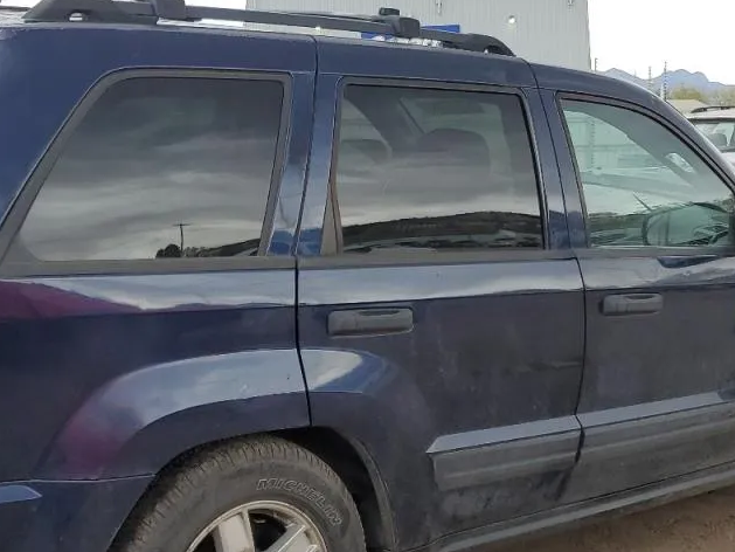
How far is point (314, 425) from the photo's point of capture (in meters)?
3.03

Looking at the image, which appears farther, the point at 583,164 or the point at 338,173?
the point at 583,164

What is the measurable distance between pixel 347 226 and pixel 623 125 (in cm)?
136

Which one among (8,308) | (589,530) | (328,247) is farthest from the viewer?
(589,530)

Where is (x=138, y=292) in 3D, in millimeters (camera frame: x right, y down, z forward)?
(-530, 39, 2739)

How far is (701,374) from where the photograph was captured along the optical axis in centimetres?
418

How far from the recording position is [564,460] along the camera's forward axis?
3.70 metres

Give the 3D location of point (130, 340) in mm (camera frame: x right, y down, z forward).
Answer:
(-544, 148, 2703)

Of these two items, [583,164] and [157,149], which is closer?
[157,149]

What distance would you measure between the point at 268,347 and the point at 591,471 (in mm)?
1368

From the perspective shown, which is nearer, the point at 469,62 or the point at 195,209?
the point at 195,209

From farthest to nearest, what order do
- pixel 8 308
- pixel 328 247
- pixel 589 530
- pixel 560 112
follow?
pixel 589 530
pixel 560 112
pixel 328 247
pixel 8 308

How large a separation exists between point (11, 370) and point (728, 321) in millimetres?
2662

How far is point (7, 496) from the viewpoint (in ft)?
8.35

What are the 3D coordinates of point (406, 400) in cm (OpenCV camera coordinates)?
(10, 34, 325)

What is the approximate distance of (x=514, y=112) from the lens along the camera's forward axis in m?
3.72

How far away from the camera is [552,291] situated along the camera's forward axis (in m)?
3.63

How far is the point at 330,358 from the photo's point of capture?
3.07 m

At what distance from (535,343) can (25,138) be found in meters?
1.65

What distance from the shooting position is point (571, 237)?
3751mm

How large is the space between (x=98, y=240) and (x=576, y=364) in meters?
1.64

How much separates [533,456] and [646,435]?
1.78ft

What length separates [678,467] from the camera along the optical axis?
4148mm
